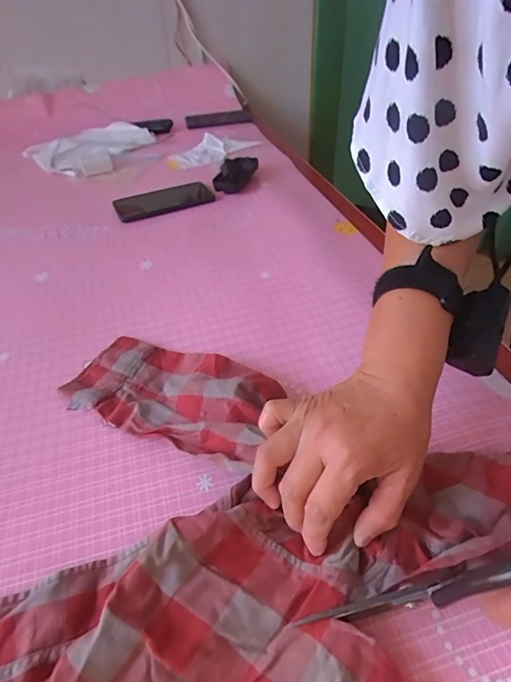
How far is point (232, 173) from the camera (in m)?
0.78
